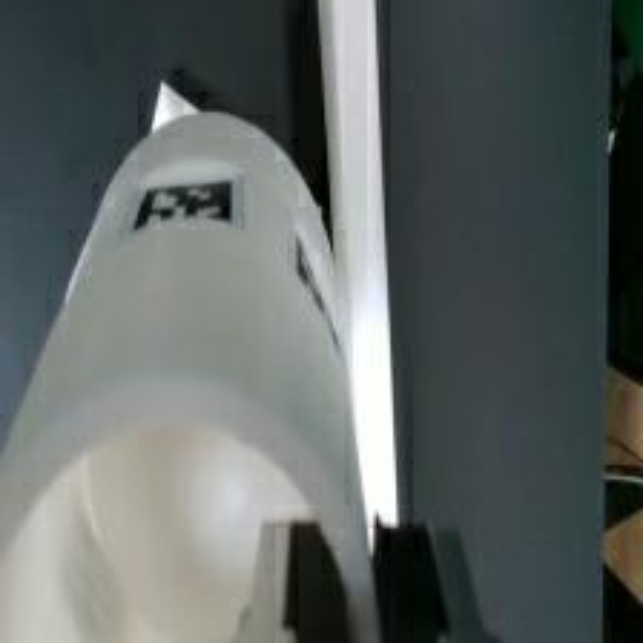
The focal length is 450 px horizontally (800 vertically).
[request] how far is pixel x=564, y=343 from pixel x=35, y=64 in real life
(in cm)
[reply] Looks like 31.0 cm.
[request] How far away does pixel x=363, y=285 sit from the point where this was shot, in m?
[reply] Roughly 0.227 m from the viewpoint.
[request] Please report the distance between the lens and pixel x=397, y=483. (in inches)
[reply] Looks like 11.0 in.
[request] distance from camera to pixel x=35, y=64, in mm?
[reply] Somewhere near 211 mm.
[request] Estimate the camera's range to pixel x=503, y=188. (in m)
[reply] It's about 0.272 m away.
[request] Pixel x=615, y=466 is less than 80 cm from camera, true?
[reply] No
